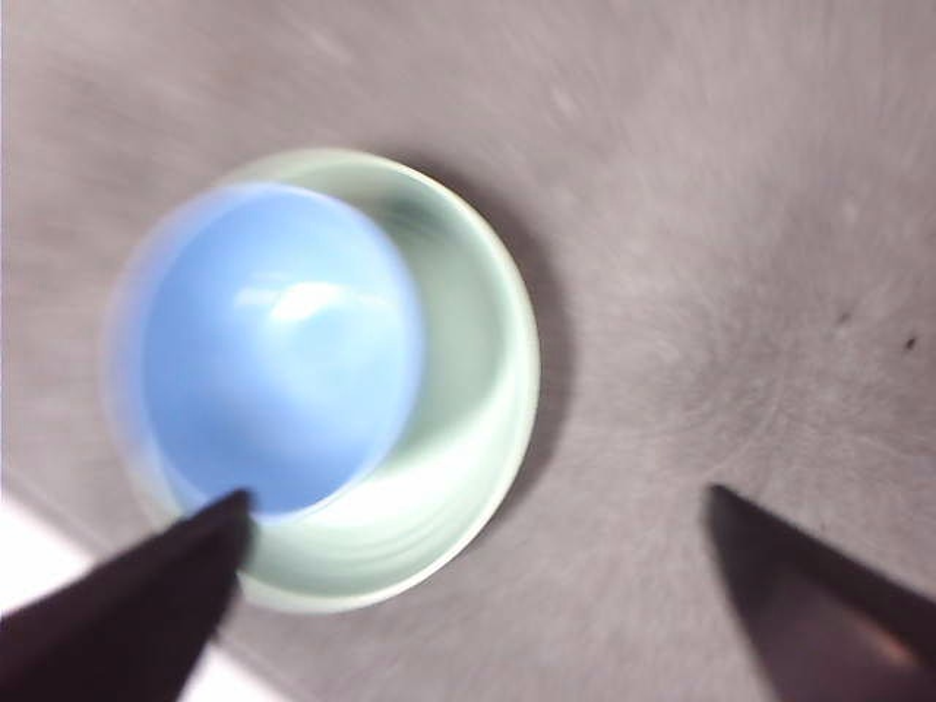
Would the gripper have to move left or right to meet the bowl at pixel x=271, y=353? Left, as far as I can tell.
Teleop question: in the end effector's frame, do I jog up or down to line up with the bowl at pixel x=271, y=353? Move down.
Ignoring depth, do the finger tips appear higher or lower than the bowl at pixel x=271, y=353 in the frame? The finger tips are lower in the frame.
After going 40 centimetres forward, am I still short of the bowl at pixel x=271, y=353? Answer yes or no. No.
